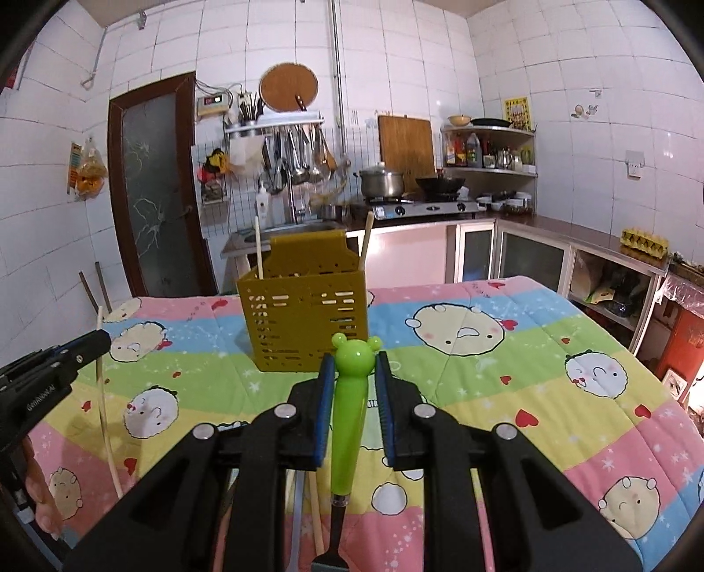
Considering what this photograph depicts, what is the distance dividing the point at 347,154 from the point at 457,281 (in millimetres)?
1038

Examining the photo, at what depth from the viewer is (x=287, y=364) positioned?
333 millimetres

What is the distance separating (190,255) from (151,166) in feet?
2.128

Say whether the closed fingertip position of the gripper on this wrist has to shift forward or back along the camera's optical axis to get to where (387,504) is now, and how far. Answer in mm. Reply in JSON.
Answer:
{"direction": "forward", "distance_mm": 35}

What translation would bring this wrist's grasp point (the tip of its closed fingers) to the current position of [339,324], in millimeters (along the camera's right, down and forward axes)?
(-17, 4, 182)

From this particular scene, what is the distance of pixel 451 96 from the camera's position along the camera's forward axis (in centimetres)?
167.3

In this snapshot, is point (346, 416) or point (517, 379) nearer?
point (346, 416)

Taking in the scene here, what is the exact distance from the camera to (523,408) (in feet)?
0.740

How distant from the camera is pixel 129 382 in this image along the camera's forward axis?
0.292 metres

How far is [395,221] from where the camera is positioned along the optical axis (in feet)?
4.230

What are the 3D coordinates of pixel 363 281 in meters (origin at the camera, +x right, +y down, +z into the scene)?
(0.011, -0.008, 0.293)

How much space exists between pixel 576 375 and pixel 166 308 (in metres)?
0.767

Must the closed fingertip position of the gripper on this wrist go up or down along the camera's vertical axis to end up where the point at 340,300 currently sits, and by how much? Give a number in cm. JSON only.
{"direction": "up", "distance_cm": 2.3}

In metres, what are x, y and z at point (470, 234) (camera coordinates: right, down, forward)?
(0.670, -0.312, 1.433)

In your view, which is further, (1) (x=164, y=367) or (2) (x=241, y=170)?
(2) (x=241, y=170)

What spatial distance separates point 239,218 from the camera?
1.508 metres

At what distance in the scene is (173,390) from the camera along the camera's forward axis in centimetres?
29.2

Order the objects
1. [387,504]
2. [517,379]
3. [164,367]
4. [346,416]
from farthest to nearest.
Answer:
[164,367], [517,379], [387,504], [346,416]

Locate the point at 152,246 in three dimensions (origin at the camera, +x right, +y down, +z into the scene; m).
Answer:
(-1.283, -0.272, 1.373)

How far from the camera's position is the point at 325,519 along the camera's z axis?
154mm

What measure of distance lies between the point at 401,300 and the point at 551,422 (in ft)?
1.069

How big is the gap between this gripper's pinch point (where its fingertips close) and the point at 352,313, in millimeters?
177

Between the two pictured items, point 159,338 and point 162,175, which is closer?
point 159,338

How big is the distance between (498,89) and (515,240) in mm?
1415

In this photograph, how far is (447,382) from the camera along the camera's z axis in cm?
28.9

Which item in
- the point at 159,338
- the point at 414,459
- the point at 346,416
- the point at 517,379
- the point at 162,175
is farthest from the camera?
the point at 162,175

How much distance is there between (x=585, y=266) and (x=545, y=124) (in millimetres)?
1138
